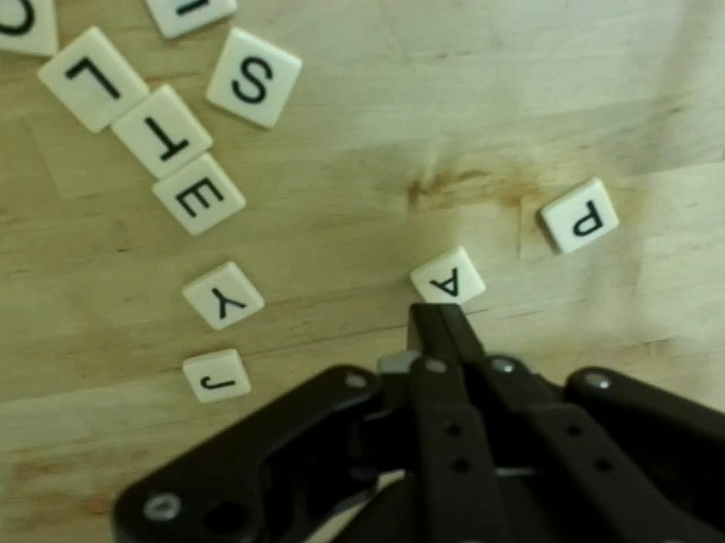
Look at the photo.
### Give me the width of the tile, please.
Probably around 2.0 cm.

